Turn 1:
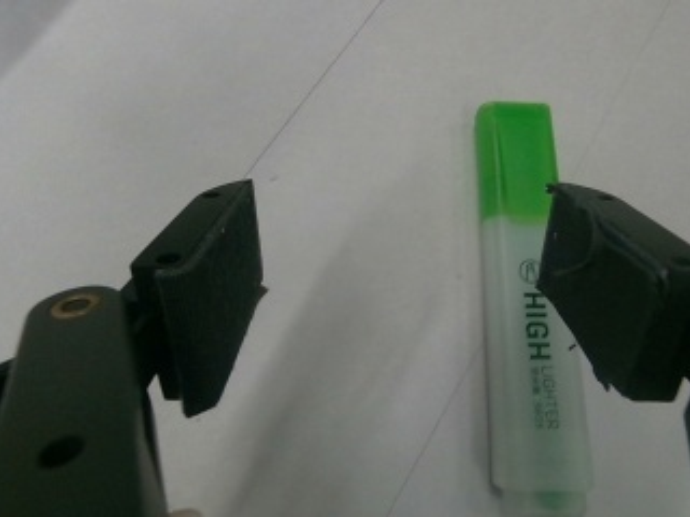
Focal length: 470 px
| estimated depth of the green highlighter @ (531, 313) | 12.8 centimeters |
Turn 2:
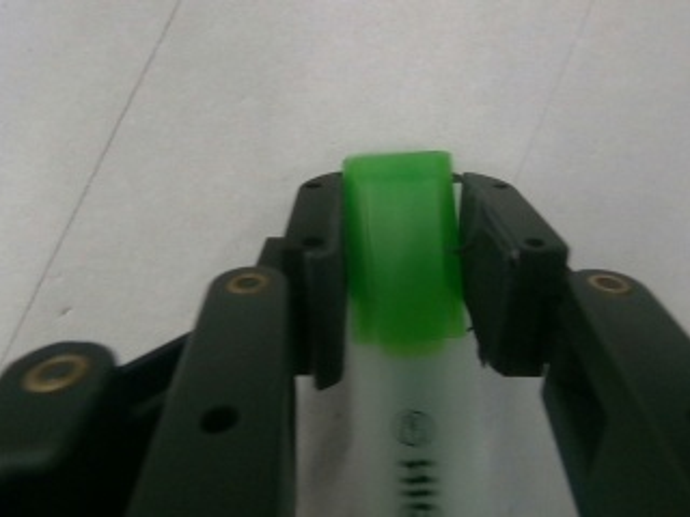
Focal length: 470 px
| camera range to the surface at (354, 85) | 11.3 centimeters |
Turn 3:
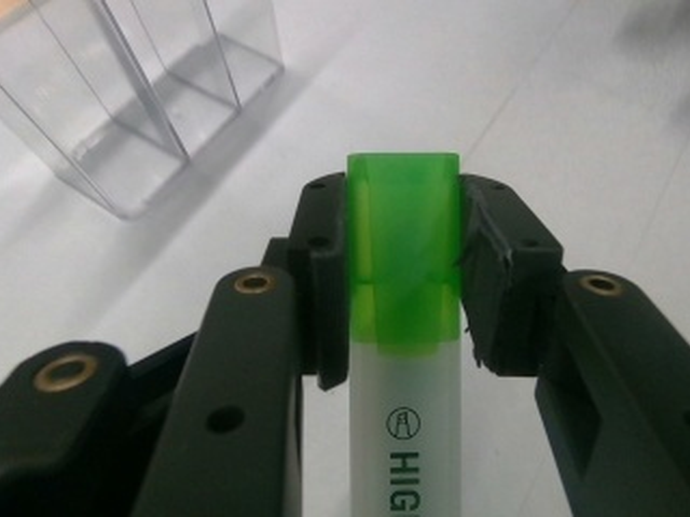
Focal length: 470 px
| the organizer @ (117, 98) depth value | 19.6 centimeters |
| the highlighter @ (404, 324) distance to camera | 8.8 centimeters |
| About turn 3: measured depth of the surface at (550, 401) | 7.7 centimeters |
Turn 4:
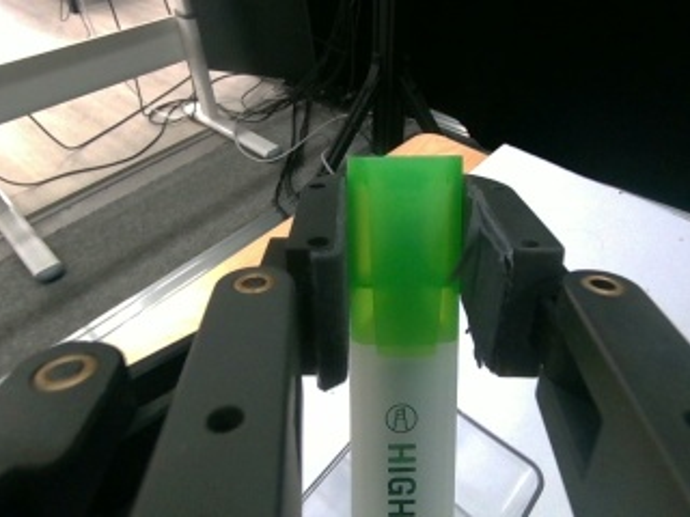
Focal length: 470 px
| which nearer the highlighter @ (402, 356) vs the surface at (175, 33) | the highlighter @ (402, 356) |
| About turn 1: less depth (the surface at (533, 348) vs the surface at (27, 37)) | the surface at (533, 348) |
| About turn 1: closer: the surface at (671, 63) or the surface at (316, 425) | the surface at (316, 425) |
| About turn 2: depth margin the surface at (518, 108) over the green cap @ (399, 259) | 2.0 centimeters |
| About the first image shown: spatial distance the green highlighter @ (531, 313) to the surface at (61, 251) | 14.5 centimeters |
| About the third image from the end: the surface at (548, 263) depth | 7.5 centimeters |
